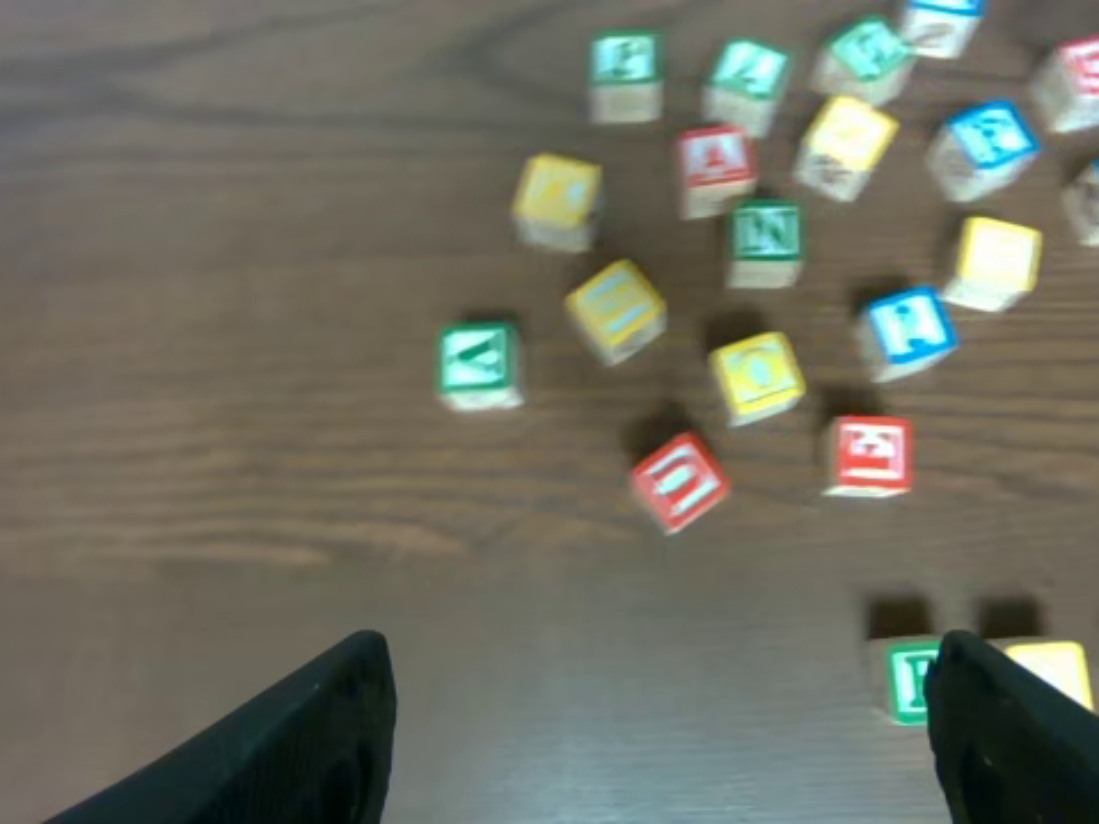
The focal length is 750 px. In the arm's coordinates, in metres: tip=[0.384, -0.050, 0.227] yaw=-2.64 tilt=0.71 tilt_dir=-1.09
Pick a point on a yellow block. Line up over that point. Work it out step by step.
Yellow block: pixel (555, 197)
Spot straight below the gripper: (643, 628)
Gap right in the image: about -0.043 m
Gap up in the image: about 0.186 m
Image right, in the arm's axes = (cos(yaw), sin(yaw)) = (cos(-2.64), sin(-2.64)) = (-0.877, -0.481)
Image up, in the arm's axes = (-sin(yaw), cos(yaw)) = (0.481, -0.877)
Move = gap right * image right + gap up * image up = -0.043 * (-0.877, -0.481) + 0.186 * (0.481, -0.877) = (0.127, -0.142) m
New position = tip + move = (0.384, -0.050) + (0.127, -0.142) = (0.511, -0.192) m
Distance to move = sqrt(0.127^2 + (-0.142)^2) = 0.191 m
Lined up already (within 0.02 m)? 0.191 >= 0.02, so no
